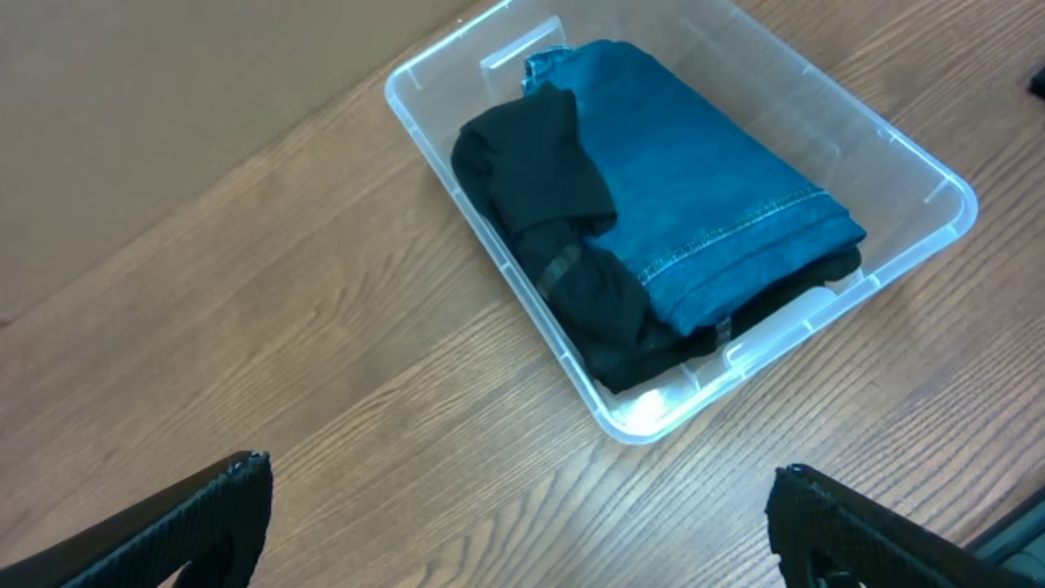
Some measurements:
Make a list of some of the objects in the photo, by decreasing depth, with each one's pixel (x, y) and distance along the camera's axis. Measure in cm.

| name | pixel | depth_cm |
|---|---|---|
| black folded clothing | [523, 165] | 41.6 |
| blue folded jeans | [709, 218] | 39.7 |
| clear plastic bin | [911, 206] | 36.4 |

